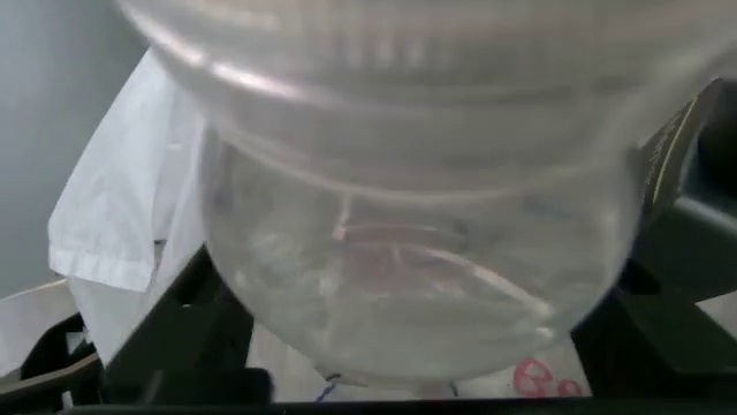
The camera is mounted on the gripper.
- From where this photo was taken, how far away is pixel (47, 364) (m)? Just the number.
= 0.664
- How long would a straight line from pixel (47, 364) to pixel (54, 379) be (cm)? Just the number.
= 9.9
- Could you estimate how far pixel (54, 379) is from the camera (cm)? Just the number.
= 59.4
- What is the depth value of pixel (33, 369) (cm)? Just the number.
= 64.6
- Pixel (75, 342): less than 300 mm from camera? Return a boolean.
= False
